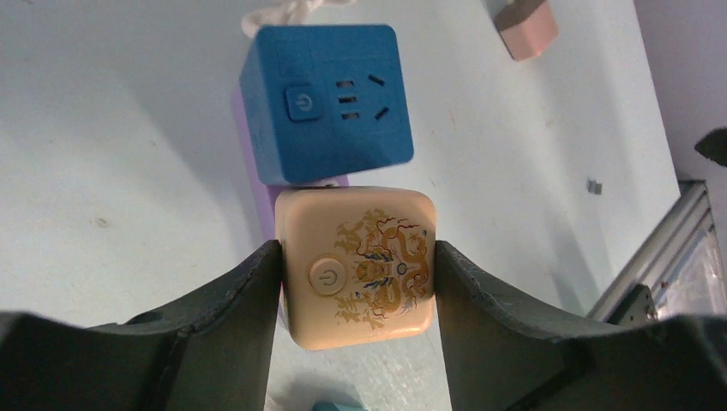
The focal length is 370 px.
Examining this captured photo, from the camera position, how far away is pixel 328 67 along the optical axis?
5.61 inches

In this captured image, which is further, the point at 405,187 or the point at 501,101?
the point at 501,101

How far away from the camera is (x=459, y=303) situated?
0.357 ft

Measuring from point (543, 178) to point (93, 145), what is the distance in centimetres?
34.9

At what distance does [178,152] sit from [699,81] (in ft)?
1.986

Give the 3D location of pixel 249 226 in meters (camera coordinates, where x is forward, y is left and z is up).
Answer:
(0.219, 0.070, -0.012)

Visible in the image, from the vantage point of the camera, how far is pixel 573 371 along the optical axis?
53 millimetres

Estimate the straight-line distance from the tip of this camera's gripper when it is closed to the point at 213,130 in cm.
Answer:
11.8

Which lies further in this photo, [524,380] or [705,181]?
[705,181]

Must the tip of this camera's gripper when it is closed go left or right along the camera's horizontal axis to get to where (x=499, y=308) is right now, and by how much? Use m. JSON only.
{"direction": "right", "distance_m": 0.032}

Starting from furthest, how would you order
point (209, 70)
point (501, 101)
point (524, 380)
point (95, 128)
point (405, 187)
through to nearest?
point (501, 101), point (405, 187), point (209, 70), point (95, 128), point (524, 380)

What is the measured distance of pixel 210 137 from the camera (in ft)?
0.679

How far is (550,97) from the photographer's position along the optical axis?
354 millimetres

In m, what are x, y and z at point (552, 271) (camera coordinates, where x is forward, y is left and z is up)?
(0.364, -0.185, -0.065)

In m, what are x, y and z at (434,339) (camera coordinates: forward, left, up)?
(0.292, -0.054, -0.106)

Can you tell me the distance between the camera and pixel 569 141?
37.0 centimetres

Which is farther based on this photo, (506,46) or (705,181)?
(705,181)

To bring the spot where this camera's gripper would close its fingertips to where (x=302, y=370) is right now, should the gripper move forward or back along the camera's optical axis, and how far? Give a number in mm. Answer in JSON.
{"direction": "forward", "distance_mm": 89}

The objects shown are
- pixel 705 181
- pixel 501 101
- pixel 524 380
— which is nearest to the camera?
pixel 524 380

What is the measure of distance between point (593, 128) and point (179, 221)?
0.405 meters

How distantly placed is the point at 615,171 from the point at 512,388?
43.3 cm

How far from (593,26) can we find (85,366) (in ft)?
1.591

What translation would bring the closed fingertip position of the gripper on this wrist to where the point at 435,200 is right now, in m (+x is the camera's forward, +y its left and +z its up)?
(0.138, -0.057, 0.022)

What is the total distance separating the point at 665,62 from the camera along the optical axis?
47.9 cm

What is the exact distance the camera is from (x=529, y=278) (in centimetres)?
34.7

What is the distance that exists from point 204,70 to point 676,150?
0.628 meters

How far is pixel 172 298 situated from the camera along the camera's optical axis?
7.88 inches
